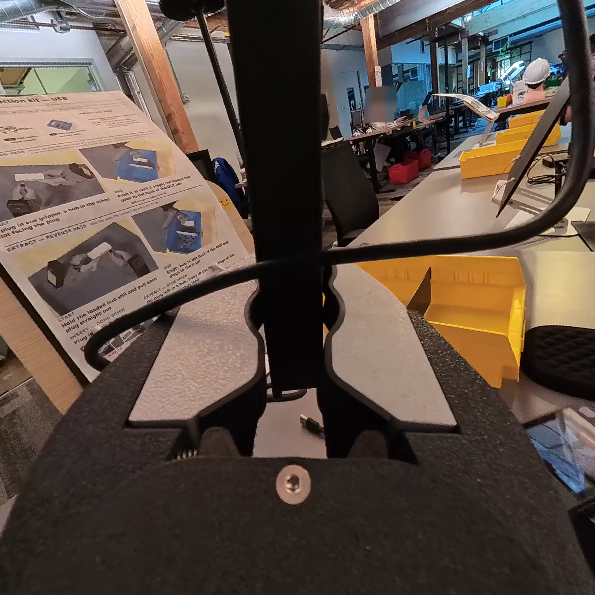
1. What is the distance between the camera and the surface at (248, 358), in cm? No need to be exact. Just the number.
8
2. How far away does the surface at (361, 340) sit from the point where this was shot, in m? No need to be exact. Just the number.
0.08
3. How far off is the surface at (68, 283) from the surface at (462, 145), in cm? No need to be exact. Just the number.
274
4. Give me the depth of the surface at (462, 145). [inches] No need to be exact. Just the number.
89
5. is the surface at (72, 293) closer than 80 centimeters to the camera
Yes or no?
Yes.
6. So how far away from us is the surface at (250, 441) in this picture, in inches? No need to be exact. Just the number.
13
